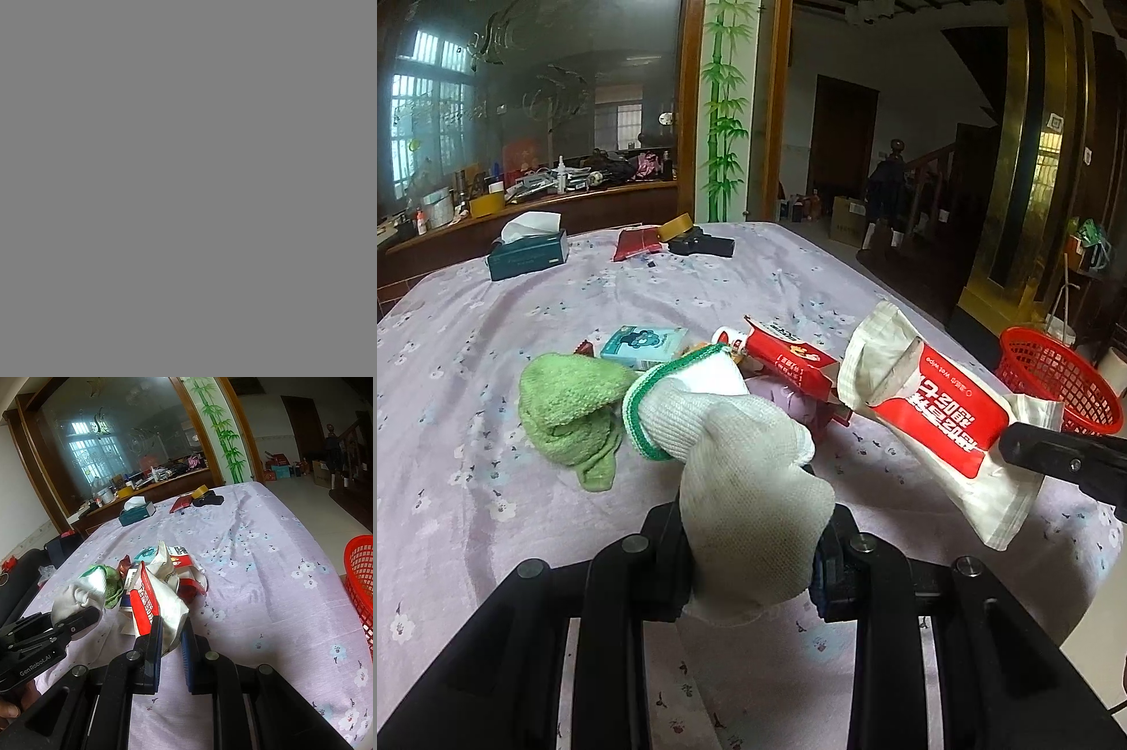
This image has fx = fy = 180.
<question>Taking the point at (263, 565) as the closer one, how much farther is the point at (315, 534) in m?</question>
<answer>1.201</answer>
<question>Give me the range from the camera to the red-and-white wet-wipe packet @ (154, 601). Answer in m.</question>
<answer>0.135</answer>
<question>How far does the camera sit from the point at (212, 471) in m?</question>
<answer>0.908</answer>
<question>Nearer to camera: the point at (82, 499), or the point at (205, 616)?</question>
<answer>point at (205, 616)</answer>
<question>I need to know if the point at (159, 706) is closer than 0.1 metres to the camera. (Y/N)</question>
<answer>N.</answer>
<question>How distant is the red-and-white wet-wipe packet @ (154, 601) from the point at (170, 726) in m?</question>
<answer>0.131</answer>
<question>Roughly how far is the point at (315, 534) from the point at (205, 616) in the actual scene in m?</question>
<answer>1.867</answer>
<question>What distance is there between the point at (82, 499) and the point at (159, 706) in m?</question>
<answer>1.707</answer>
